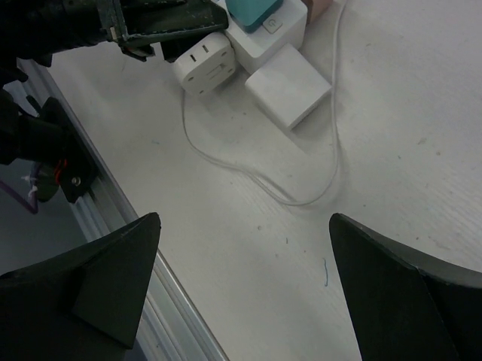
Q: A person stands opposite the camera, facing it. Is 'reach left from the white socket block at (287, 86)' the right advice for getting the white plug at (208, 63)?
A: no
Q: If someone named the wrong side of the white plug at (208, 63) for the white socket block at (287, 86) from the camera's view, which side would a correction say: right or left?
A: right
